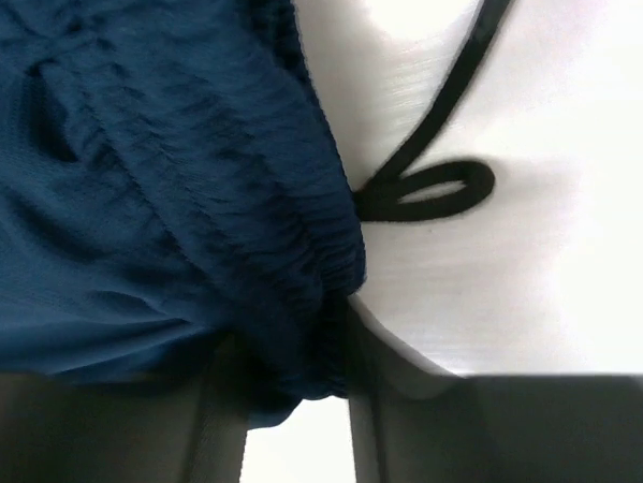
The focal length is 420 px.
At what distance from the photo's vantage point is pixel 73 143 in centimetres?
11.0

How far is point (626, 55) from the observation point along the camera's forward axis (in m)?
0.089

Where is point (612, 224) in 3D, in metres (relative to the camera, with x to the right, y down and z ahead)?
(0.078, -0.004, 0.109)

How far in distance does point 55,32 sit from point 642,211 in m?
0.152

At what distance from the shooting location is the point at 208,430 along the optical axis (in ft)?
0.260

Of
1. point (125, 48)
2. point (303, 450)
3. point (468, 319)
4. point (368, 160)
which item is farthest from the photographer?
point (303, 450)

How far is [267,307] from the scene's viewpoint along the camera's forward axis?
117mm

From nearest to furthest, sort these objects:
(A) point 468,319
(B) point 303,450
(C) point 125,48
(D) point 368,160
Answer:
(C) point 125,48 < (D) point 368,160 < (A) point 468,319 < (B) point 303,450

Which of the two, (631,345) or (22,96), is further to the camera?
(631,345)

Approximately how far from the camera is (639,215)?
0.348ft

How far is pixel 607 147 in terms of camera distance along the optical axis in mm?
99

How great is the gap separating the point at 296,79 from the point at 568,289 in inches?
3.92

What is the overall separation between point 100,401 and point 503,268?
11.6cm

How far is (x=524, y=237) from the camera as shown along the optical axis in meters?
0.118

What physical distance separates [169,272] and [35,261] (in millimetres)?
46

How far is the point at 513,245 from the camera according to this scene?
0.395 feet

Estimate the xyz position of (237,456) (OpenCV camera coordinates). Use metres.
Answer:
(-0.022, 0.057, 0.108)

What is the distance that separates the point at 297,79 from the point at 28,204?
8.7 centimetres

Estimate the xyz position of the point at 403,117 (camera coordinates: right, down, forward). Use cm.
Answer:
(2.2, -3.2, 10.8)

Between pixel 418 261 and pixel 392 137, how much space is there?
1.63 inches

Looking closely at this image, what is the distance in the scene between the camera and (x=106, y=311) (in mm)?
135
